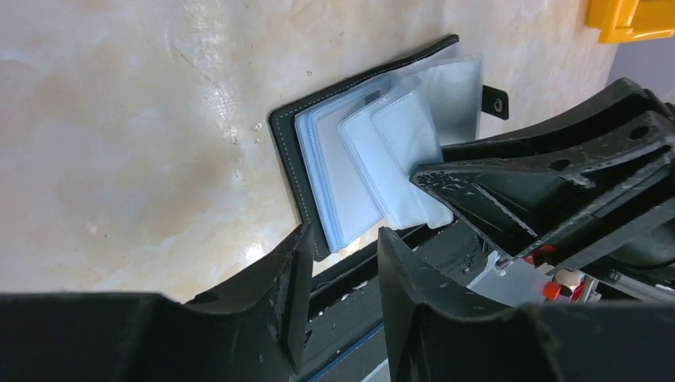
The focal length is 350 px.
If I wanted my jaws lined up with the yellow bin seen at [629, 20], how far would I slide sideways? Round it. Reply in plain English. 30 centimeters right to line up with the yellow bin.
Forward gap along the gripper's pointing direction between gripper tips and the yellow bin? Round it. Reply in plain English. The yellow bin is 29 centimeters ahead.
